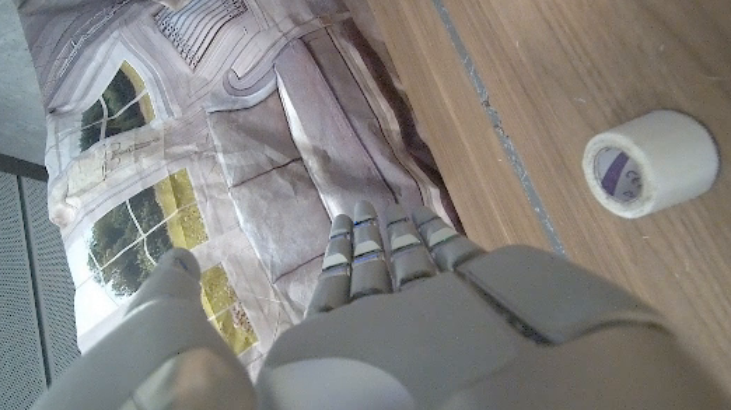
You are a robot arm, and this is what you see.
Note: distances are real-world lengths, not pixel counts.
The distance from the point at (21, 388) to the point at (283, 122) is 1301mm.
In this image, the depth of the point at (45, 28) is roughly 745mm.
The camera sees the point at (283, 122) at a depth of 636mm.
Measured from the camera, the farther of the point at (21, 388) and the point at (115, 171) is the point at (21, 388).
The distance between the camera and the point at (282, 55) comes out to 615mm.
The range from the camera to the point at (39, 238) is 1150mm.
